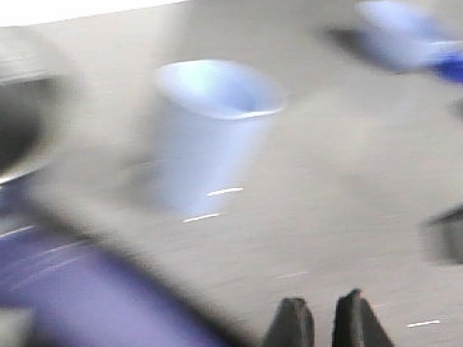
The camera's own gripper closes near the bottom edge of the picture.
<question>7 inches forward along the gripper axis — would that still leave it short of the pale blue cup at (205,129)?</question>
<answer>yes</answer>
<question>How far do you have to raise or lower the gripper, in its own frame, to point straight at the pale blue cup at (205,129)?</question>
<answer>You'd move 2.6 inches down.</answer>
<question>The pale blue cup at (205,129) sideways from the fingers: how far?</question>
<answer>Estimate: 3.3 inches to the left.</answer>
